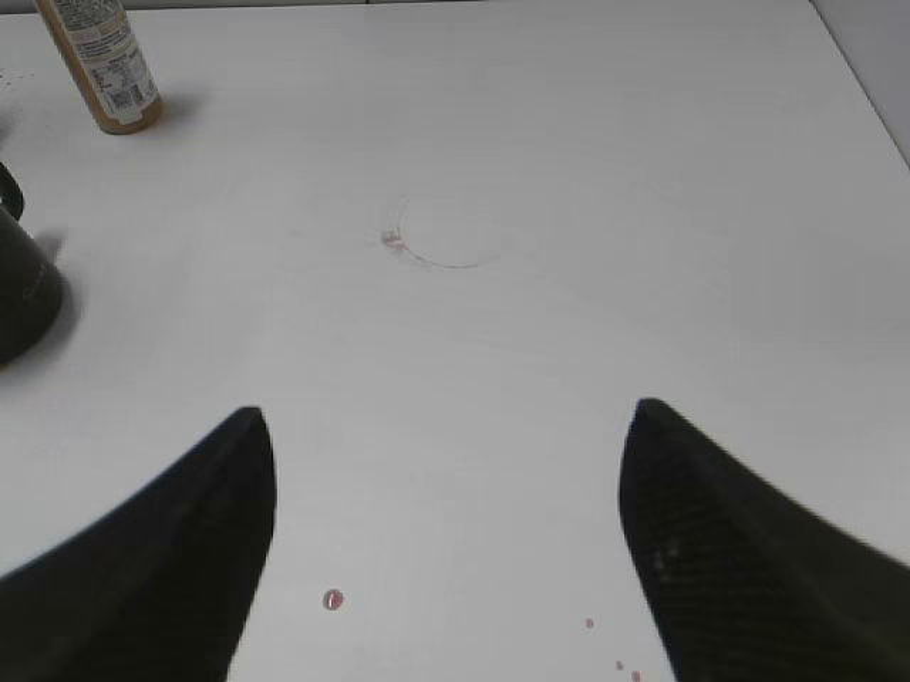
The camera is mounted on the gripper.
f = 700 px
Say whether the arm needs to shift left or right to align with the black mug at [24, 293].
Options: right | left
left

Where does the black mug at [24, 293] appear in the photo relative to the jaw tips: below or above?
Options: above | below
above

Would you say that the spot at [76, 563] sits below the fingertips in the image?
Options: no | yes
yes

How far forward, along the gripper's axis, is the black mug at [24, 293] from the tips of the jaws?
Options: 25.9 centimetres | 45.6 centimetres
25.9 centimetres

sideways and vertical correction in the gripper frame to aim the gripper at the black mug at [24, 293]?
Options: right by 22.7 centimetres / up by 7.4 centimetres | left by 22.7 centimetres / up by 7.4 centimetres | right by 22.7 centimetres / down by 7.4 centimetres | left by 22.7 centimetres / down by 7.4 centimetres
left by 22.7 centimetres / down by 7.4 centimetres

